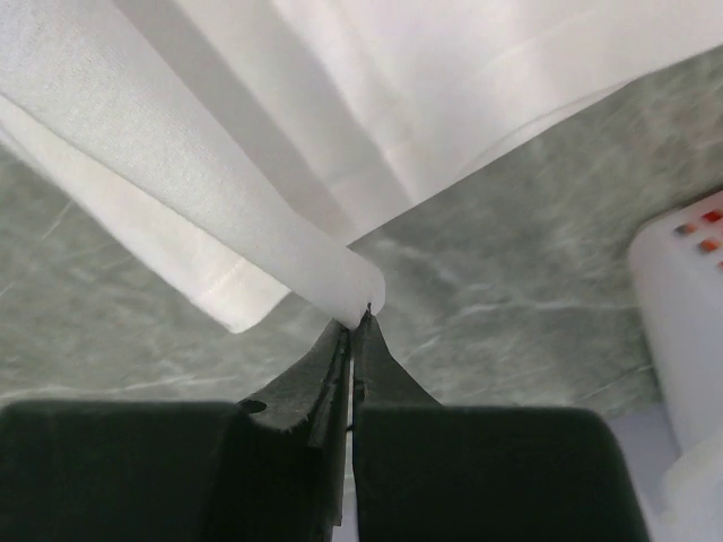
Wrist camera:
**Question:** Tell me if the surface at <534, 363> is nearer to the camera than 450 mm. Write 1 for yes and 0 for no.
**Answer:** 1

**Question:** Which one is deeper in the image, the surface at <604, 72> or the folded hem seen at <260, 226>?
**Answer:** surface at <604, 72>

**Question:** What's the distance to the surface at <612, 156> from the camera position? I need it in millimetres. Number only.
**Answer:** 171

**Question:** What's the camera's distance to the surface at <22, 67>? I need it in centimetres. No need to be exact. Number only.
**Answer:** 9

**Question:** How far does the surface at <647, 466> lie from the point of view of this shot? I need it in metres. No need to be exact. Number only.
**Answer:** 0.32

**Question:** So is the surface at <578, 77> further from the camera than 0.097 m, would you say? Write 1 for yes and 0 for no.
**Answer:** 1

